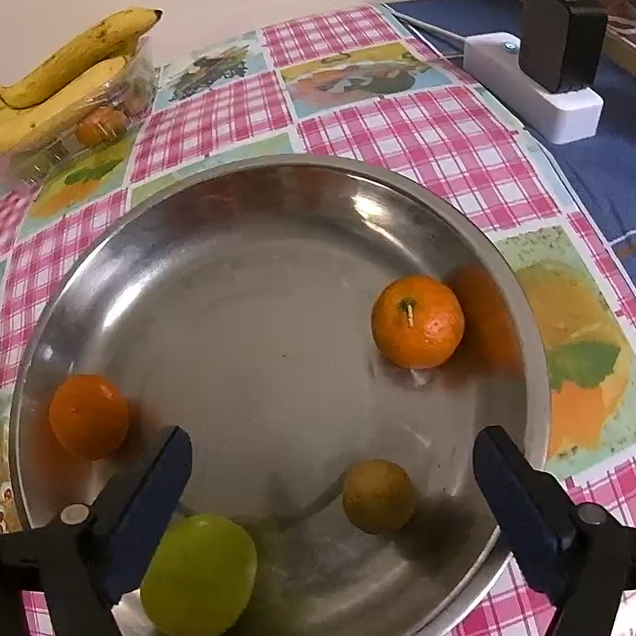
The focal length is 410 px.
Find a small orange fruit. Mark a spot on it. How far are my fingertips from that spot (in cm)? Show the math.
Where the fingertips would meet: at (332, 433), depth ≈ 12.9 cm
Small orange fruit: at (417, 318), depth ≈ 14.5 cm
Ahead = object depth − fingertip depth = 14.5 − 12.9 = 1.6 cm
Right of the fingertips ≈ 3.1 cm
Down from the fingertips ≈ -3.7 cm
Straight-line distance = √(ahead² + right² + down²) = √(1.6² + 3.1² + (-3.7)²) = 5.1 cm
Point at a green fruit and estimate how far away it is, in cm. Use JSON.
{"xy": [196, 589], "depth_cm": 10.7}
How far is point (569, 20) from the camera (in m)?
0.151
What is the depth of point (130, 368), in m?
0.191
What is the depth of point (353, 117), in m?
0.239
